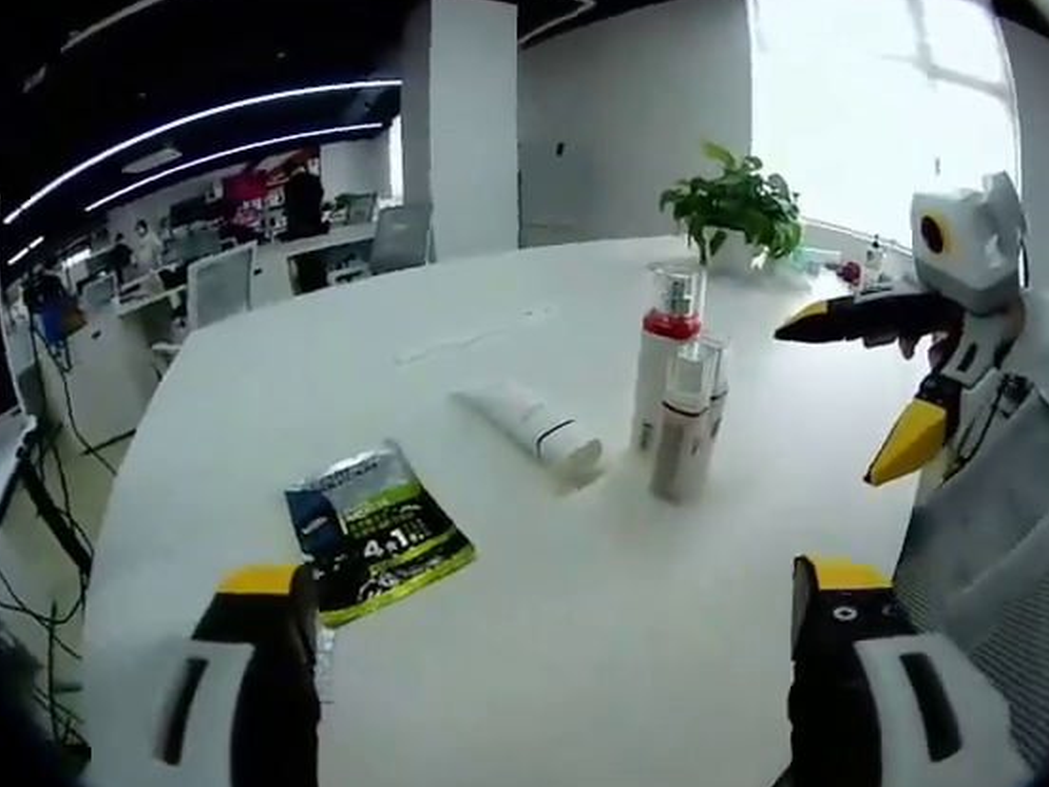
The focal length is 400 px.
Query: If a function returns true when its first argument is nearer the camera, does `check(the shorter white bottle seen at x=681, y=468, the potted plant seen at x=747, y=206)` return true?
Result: Yes.
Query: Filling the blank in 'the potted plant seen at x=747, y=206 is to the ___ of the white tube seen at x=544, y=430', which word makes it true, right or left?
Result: Right.
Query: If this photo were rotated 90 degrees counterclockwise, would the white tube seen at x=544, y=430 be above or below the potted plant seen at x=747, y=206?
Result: Below.
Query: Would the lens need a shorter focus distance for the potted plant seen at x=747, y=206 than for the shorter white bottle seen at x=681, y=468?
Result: No.
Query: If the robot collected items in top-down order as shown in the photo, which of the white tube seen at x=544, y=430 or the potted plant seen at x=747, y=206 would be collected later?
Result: The white tube.
